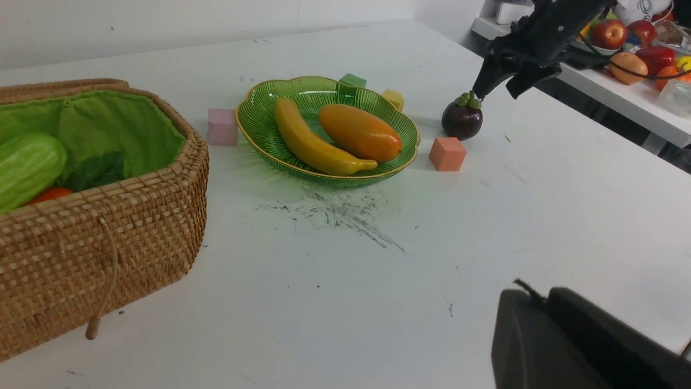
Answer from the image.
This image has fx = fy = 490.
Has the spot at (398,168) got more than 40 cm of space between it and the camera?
yes

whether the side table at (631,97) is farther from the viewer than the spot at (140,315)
yes

